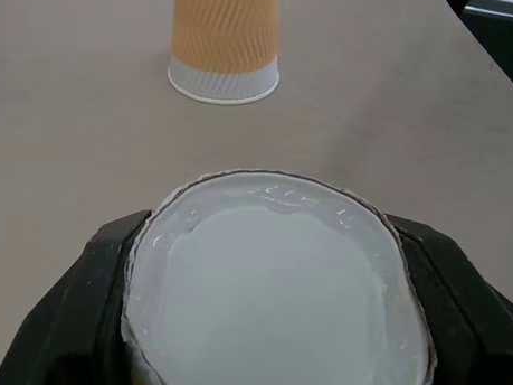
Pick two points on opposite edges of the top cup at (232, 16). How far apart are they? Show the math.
True size ≈ 5.6 cm
Opposite edges: (174, 16), (277, 16)
Size in pixels = 277 - 174 = 103 px
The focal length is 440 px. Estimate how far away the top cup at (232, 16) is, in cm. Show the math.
Distance from the camera = focal length · true size / size in pixels = 440 · 5.6 / 103 = 23.9 cm
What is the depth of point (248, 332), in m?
0.065
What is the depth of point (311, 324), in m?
0.066
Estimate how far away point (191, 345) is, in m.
0.063
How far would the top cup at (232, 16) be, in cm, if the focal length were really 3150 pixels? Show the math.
Distance from the camera = focal length · true size / size in pixels = 3150 · 5.6 / 103 = 171.3 cm
